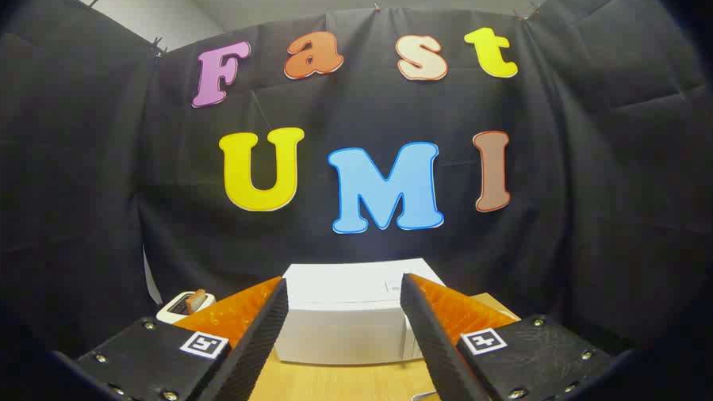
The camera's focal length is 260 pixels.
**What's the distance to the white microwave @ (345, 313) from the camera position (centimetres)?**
About 48.9 centimetres

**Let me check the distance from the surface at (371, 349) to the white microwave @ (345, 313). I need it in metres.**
About 0.136 metres

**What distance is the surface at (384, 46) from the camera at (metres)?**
About 0.798 metres

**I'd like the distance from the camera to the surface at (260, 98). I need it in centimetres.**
About 81.8 centimetres

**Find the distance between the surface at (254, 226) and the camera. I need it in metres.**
About 0.825 metres

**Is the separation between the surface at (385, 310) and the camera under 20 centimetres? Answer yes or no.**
No

